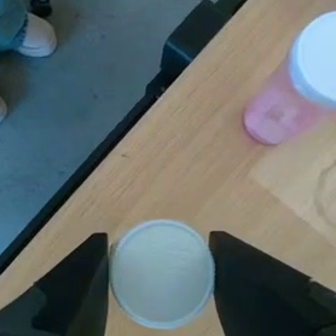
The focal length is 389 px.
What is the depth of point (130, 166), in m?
0.160
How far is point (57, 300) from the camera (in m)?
0.066
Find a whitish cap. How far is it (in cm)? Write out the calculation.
Pixel: (161, 273)
Edge pixels: (162, 220), (162, 329)
Apparent size = 329 - 220 = 109 px
Real size ≈ 2.5 cm
Depth = focal length · real size / apparent size = 389 · 2.5 / 109 = 8.9 cm
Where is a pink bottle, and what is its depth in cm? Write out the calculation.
Pixel: (308, 82)
Edge pixels: (295, 39), (331, 113)
Apparent size = √((331 - 295)² + (113 - 39)²) = 82 px
Real size ≈ 2.2 cm
Depth = focal length · real size / apparent size = 389 · 2.2 / 82 = 10.4 cm
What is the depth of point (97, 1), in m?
1.151
